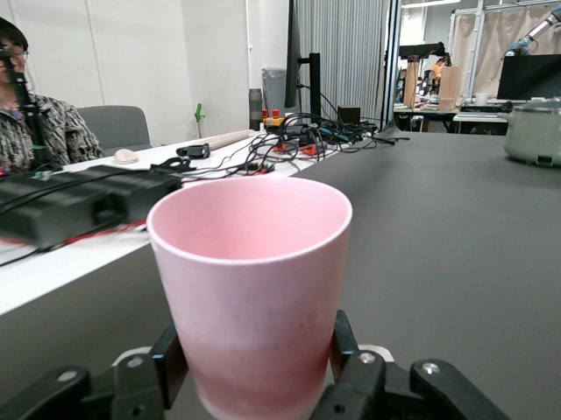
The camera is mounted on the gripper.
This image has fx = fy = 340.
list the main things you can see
cup, gripper, tangled cables, monitors, chair, person, tables
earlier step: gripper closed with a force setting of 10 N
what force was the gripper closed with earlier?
10 N
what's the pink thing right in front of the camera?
a cup
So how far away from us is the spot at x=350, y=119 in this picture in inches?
About 59.9 inches.
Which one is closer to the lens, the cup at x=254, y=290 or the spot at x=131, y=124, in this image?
The cup at x=254, y=290.
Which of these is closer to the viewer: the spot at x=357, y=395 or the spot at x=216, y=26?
The spot at x=357, y=395.
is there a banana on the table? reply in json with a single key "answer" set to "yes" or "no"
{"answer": "no"}
